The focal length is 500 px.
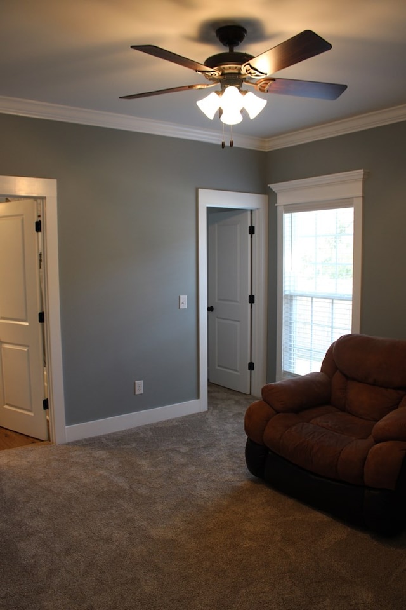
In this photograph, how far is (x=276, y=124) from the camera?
4.41m

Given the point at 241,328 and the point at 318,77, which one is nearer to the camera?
the point at 318,77

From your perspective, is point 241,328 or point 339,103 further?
point 241,328

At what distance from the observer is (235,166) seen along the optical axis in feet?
16.2

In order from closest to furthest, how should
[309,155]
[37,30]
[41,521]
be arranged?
[37,30]
[41,521]
[309,155]

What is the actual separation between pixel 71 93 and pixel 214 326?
10.0 ft

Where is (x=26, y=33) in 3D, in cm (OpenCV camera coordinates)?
(-89, -136, 250)

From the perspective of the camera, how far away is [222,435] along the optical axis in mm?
4262

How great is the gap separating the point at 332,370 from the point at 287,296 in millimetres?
1447

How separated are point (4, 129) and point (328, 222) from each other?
2.83 m

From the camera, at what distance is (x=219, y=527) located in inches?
112

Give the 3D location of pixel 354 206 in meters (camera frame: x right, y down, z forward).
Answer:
(1.31, -0.85, 4.30)

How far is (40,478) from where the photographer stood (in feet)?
11.4

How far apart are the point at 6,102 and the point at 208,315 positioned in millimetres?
3148

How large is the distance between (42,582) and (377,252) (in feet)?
11.0

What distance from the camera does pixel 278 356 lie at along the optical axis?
5.16 metres

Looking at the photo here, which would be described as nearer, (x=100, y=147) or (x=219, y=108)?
(x=219, y=108)

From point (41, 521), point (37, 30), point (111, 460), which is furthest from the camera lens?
point (111, 460)

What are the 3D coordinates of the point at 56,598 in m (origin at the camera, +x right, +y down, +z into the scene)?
(-0.67, 1.34, 2.28)

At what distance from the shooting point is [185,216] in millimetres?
4633

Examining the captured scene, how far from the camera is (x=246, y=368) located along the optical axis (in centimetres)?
542

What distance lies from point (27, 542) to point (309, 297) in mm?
3215

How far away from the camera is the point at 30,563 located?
253 centimetres
